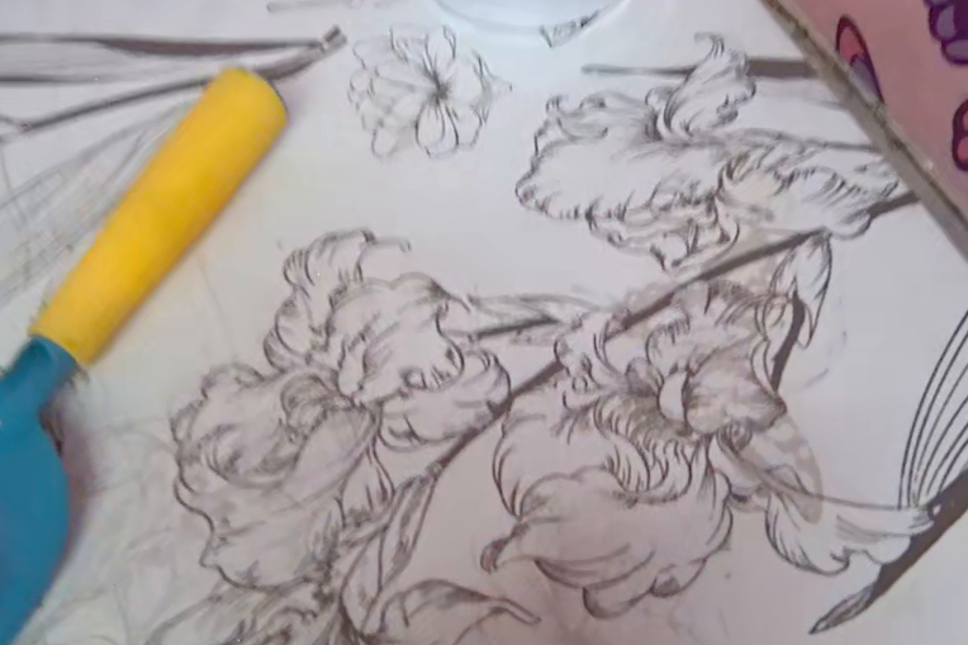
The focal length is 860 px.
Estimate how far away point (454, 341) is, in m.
0.250
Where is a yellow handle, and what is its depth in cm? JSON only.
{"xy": [209, 155], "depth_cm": 25.9}
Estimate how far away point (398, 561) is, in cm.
21.5
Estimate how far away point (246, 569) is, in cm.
21.2
